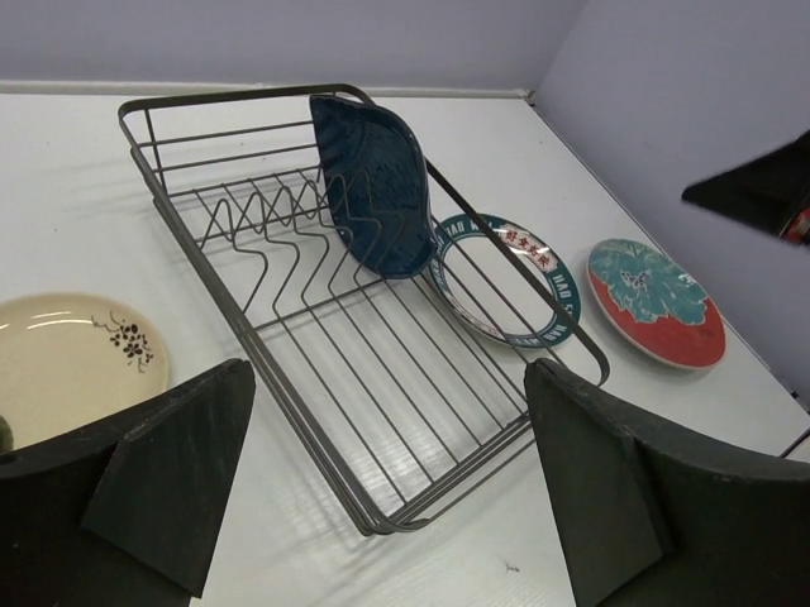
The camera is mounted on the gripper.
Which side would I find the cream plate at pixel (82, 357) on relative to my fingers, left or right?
left
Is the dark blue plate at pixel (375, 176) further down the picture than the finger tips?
no
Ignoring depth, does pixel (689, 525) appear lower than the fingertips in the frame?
yes
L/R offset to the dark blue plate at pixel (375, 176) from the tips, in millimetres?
25 millimetres to the left
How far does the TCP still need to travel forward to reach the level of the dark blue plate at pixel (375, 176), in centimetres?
approx. 31.8 centimetres
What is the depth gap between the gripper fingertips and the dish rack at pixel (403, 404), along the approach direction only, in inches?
approx. 5.5 inches
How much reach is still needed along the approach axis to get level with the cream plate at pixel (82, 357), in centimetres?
approx. 12.9 centimetres
